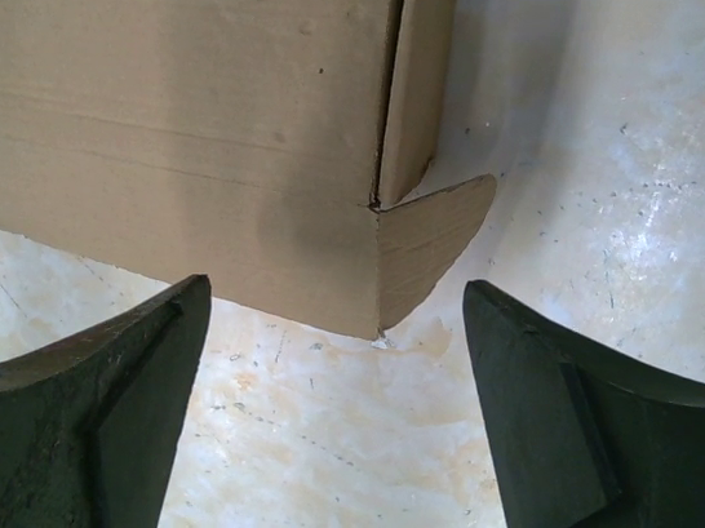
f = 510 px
<question>Relative to my gripper, is the brown box seen at (x=178, y=92) on the left or the right?
A) right
B) left</question>
<answer>B) left</answer>
<question>How far ahead of your fingertips is the brown box seen at (x=178, y=92), counting only the way the gripper faces?
A) 53 millimetres
B) 33 millimetres</question>
<answer>A) 53 millimetres</answer>
